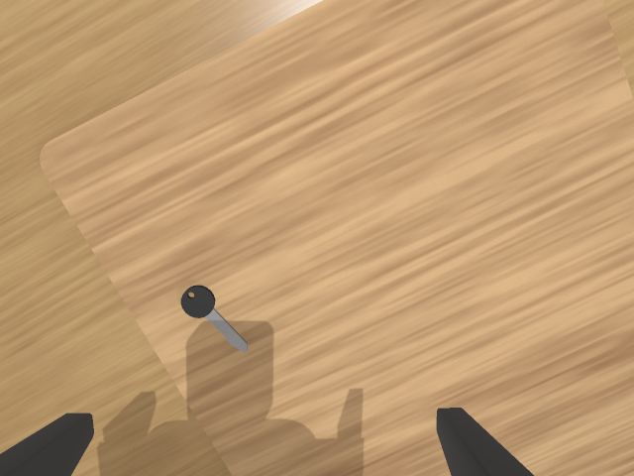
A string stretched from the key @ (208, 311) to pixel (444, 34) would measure 201 millimeters.
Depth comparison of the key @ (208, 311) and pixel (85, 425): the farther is the key @ (208, 311).
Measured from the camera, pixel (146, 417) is 281 millimeters away.
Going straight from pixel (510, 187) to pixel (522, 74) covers 61 millimeters.
